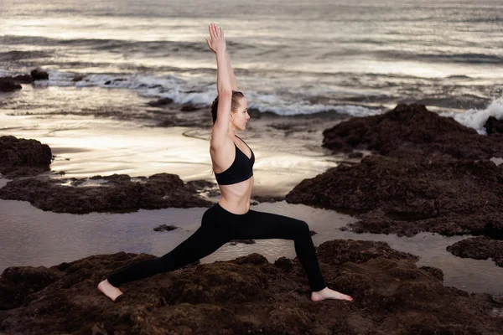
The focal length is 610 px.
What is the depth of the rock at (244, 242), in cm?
623.4
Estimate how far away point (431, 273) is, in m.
5.23
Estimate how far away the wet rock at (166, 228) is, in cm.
661.7
